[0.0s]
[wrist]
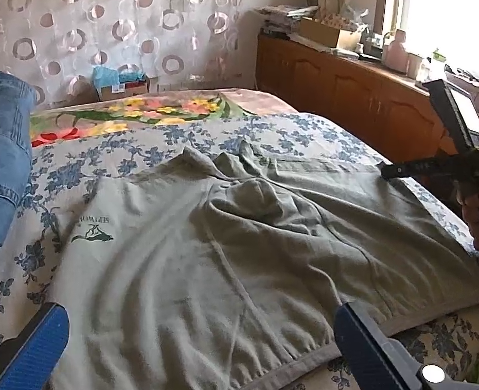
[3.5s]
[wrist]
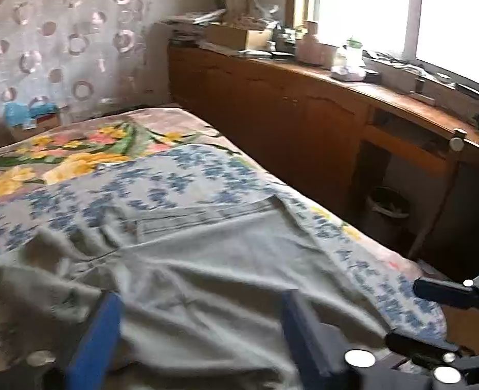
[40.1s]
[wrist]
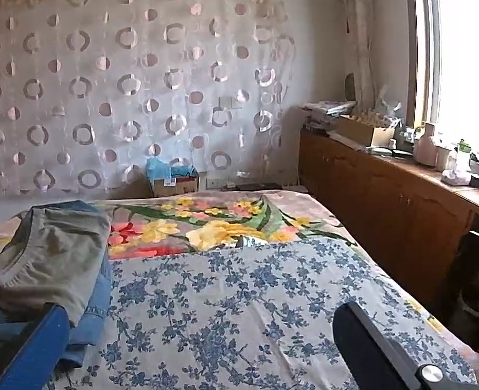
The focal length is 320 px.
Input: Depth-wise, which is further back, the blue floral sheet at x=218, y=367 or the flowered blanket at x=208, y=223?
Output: the flowered blanket
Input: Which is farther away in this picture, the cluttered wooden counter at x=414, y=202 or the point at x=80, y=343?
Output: the cluttered wooden counter at x=414, y=202
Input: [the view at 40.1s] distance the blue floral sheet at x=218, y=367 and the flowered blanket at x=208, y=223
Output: 0.92m
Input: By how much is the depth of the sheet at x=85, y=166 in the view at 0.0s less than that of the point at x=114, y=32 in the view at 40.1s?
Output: 1.34m
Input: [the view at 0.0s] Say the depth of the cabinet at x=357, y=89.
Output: 1.48m
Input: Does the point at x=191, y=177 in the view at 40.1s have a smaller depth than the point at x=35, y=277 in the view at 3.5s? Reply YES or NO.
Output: NO
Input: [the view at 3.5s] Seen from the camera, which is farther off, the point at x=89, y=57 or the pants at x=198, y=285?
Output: the point at x=89, y=57
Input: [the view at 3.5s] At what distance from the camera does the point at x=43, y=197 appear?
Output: 0.37m
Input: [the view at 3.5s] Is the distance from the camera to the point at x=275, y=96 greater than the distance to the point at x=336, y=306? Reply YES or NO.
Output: YES
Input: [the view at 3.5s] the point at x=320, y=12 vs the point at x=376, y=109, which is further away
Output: the point at x=320, y=12
